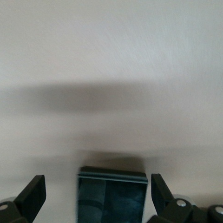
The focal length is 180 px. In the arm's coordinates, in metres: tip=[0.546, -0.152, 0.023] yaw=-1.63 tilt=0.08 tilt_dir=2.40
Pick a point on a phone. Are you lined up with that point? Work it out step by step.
Phone: at (111, 195)
Spot straight below the gripper: (99, 172)
Error right in the picture ≈ 0.012 m
Error up in the picture ≈ -0.022 m
Picture right, in the arm's axes = (cos(yaw), sin(yaw)) = (cos(-1.63), sin(-1.63)) = (-0.059, -0.998)
Picture up, in the arm's axes = (-sin(yaw), cos(yaw)) = (0.998, -0.059)
Move = error right * picture right + error up * picture up = 0.012 * (-0.059, -0.998) + (-0.022) * (0.998, -0.059) = (-0.023, -0.011) m
New position = tip + move = (0.546, -0.152) + (-0.023, -0.011) = (0.523, -0.163) m
Distance to move = sqrt((-0.023)^2 + (-0.011)^2) = 0.025 m
Lined up (within 0.02 m)? 0.025 >= 0.02, so no
